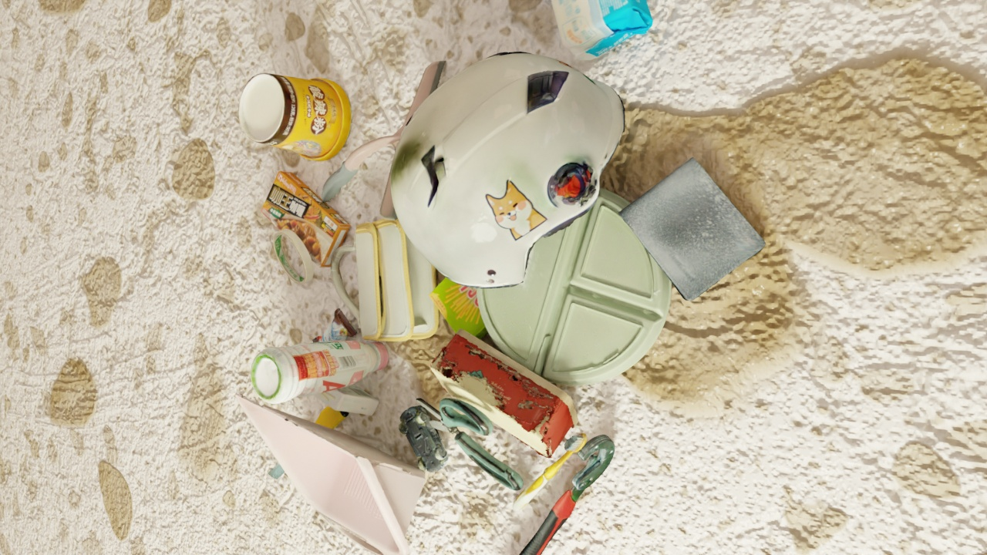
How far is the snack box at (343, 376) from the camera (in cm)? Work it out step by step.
Edge pixels: (263, 352), (385, 366)
Physical size parallel to the image plane ~ 17.3 cm
Apparent size = sqrt((385 - 263)**2 + (366 - 352)**2) = 123 px
Focal length ~ 710 px
Depth = focal length * physical size / apparent size = 710 * 17.3 / 123 = 99.9 cm
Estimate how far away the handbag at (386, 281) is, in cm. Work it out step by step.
Edge pixels: (385, 219), (385, 342)
Physical size parallel to the image plane ~ 16.7 cm
Apparent size = 342 - 219 = 123 px
Depth = focal length * physical size / apparent size = 710 * 16.7 / 123 = 96.4 cm
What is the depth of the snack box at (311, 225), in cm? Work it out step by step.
Edge pixels: (272, 184), (340, 245)
Physical size parallel to the image plane ~ 13.6 cm
Apparent size = sqrt((340 - 272)**2 + (245 - 184)**2) = 91 px
Depth = focal length * physical size / apparent size = 710 * 13.6 / 91 = 106.1 cm
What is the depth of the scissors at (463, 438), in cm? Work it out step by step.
Edge pixels: (441, 400), (522, 487)
Physical size parallel to the image plane ~ 14.4 cm
Apparent size = sqrt((522 - 441)**2 + (487 - 400)**2) = 119 px
Depth = focal length * physical size / apparent size = 710 * 14.4 / 119 = 85.9 cm
